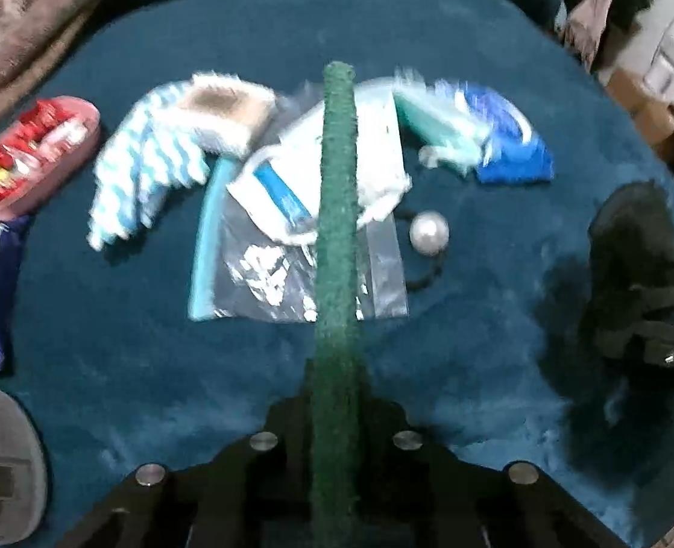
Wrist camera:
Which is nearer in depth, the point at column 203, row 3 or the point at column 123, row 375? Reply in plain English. The point at column 123, row 375 sits closer.
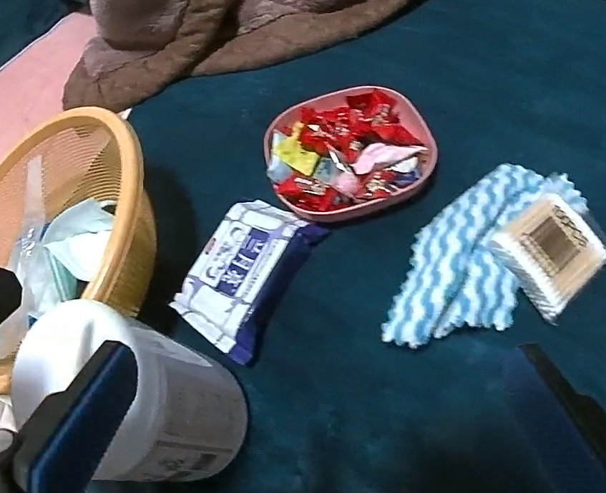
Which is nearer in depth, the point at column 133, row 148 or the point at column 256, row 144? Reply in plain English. The point at column 133, row 148 sits closer.
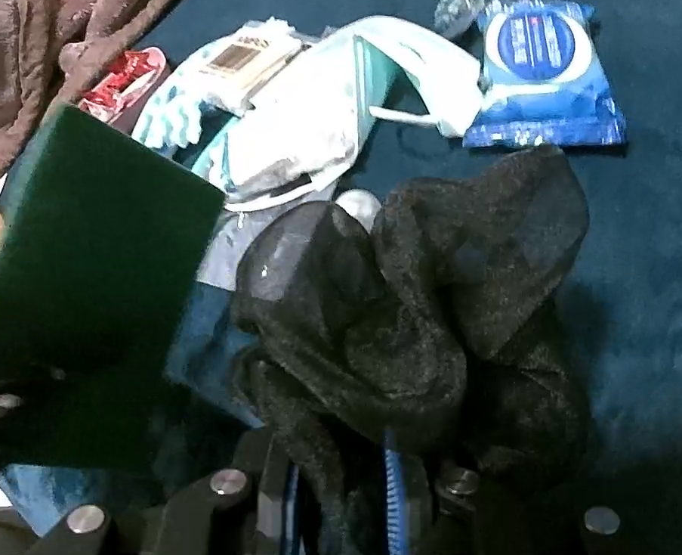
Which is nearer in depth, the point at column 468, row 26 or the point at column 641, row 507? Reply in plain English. The point at column 641, row 507 sits closer.
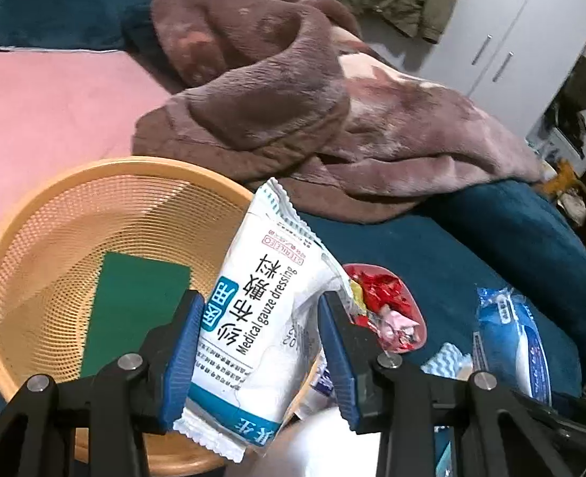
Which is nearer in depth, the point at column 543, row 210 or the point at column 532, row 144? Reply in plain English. The point at column 543, row 210 sits closer.
